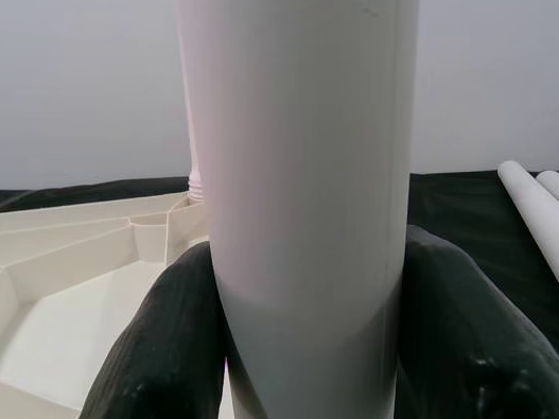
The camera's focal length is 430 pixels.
camera distance difference the spot at pixel column 548, row 169 vs the spot at pixel column 359, row 394 ... 478 mm
range the spot at pixel column 359, row 394 to the spot at pixel column 339, row 369 ... 8 mm
the spot at pixel column 402, row 354 to the spot at pixel column 232, row 385 straight line ... 32 mm
Euclidean the spot at pixel column 403, row 164–the spot at pixel column 548, row 169 ... 585 mm
distance from camera to the spot at pixel column 403, row 164 ... 69 mm
the spot at pixel column 402, row 354 depth ... 79 mm
the spot at pixel column 339, row 369 camera distance ... 73 mm
